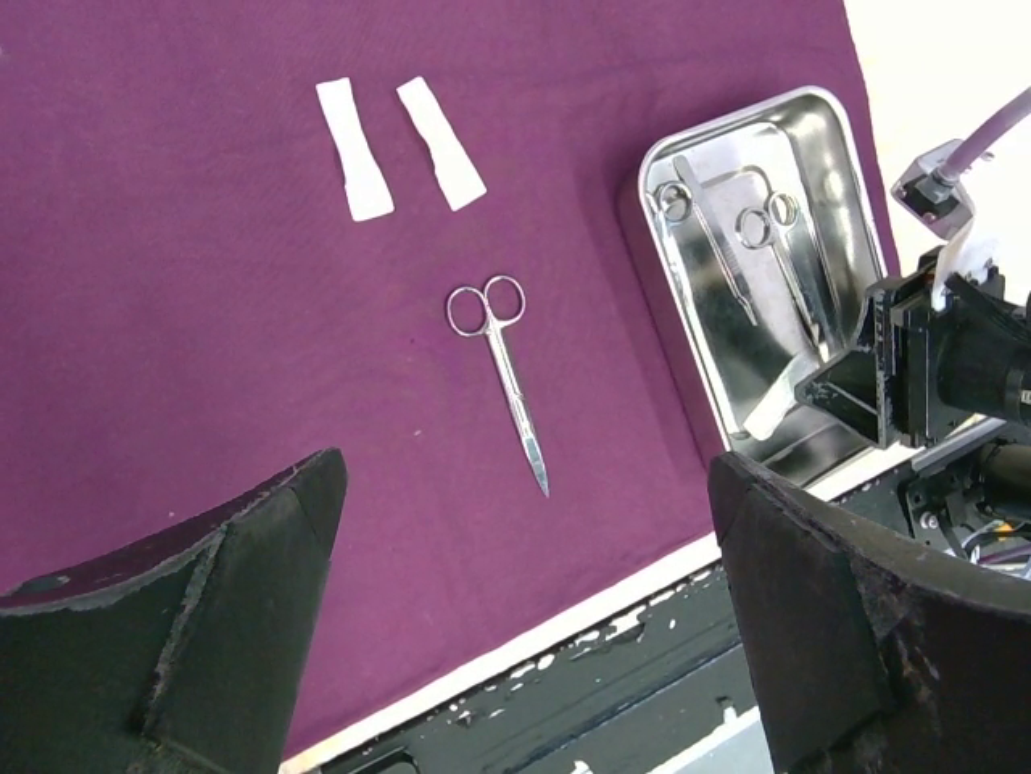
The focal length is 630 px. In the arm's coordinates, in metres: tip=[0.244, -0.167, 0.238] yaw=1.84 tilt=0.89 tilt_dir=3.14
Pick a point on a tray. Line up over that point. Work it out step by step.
Tray: at (746, 216)
Spot straight below the gripper: (408, 411)
Error right in the image ≈ 0.229 m
Error up in the image ≈ 0.129 m
Image right, in the arm's axes = (cos(yaw), sin(yaw)) = (cos(1.84), sin(1.84)) = (-0.266, 0.964)
Image up, in the arm's axes = (-sin(yaw), cos(yaw)) = (-0.964, -0.266)
Move = error right × image right + error up × image up = 0.229 × (-0.266, 0.964) + 0.129 × (-0.964, -0.266) = (-0.185, 0.186) m
New position = tip + move = (0.244, -0.167) + (-0.185, 0.186) = (0.059, 0.019) m
Distance to move = √((-0.185)² + 0.186²) = 0.262 m
Lined up to begin with (within 0.02 m)? 0.262 ≥ 0.02, so no
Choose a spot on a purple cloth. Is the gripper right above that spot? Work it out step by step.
Purple cloth: at (205, 326)
Spot straight below the gripper: (408, 411)
Error right in the image ≈ -0.105 m
Error up in the image ≈ 0.047 m
Image right, in the arm's axes = (cos(yaw), sin(yaw)) = (cos(1.84), sin(1.84)) = (-0.266, 0.964)
Image up, in the arm's axes = (-sin(yaw), cos(yaw)) = (-0.964, -0.266)
Move = error right × image right + error up × image up = -0.105 × (-0.266, 0.964) + 0.047 × (-0.964, -0.266) = (-0.017, -0.114) m
New position = tip + move = (0.244, -0.167) + (-0.017, -0.114) = (0.227, -0.281) m
Distance to move = √((-0.017)² + (-0.114)²) = 0.115 m
Lined up (within 0.02 m)? 0.115 ≥ 0.02, so no
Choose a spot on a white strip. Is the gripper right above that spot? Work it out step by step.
White strip: at (459, 181)
Spot straight below the gripper: (408, 411)
Error right in the image ≈ 0.029 m
Error up in the image ≈ 0.133 m
Image right, in the arm's axes = (cos(yaw), sin(yaw)) = (cos(1.84), sin(1.84)) = (-0.266, 0.964)
Image up, in the arm's axes = (-sin(yaw), cos(yaw)) = (-0.964, -0.266)
Move = error right × image right + error up × image up = 0.029 × (-0.266, 0.964) + 0.133 × (-0.964, -0.266) = (-0.136, -0.007) m
New position = tip + move = (0.244, -0.167) + (-0.136, -0.007) = (0.108, -0.174) m
Distance to move = √((-0.136)² + (-0.007)²) = 0.136 m
Lined up (within 0.02 m)? 0.136 ≥ 0.02, so no
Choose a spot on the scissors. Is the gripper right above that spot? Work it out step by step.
Scissors: at (492, 326)
Spot straight below the gripper: (408, 411)
Error right in the image ≈ 0.050 m
Error up in the image ≈ 0.049 m
Image right, in the arm's axes = (cos(yaw), sin(yaw)) = (cos(1.84), sin(1.84)) = (-0.266, 0.964)
Image up, in the arm's axes = (-sin(yaw), cos(yaw)) = (-0.964, -0.266)
Move = error right × image right + error up × image up = 0.050 × (-0.266, 0.964) + 0.049 × (-0.964, -0.266) = (-0.061, 0.035) m
New position = tip + move = (0.244, -0.167) + (-0.061, 0.035) = (0.183, -0.132) m
Distance to move = √((-0.061)² + 0.035²) = 0.070 m
Lined up (within 0.02 m)? 0.070 ≥ 0.02, so no
